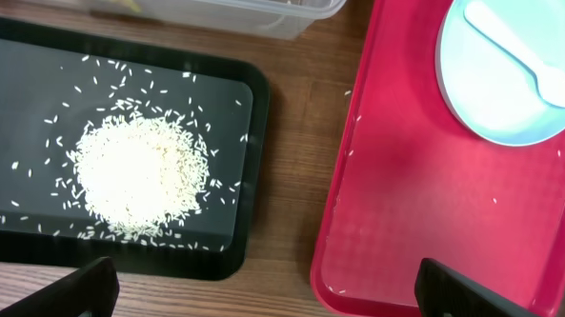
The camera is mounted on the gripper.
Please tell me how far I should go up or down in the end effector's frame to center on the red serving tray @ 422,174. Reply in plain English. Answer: The TCP, moving up or down in gripper coordinates to center on the red serving tray @ 422,174, needs to go 7.9 centimeters down.
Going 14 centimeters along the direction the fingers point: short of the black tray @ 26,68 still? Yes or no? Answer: yes
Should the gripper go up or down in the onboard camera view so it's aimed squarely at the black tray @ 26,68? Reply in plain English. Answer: Direction: up.
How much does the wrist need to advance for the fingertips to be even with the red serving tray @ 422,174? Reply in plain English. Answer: Approximately 21.5 centimeters.
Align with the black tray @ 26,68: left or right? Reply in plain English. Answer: Going by the photo, left.
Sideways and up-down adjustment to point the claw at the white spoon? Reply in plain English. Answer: The move is 30.1 centimeters to the right and 0.8 centimeters up.
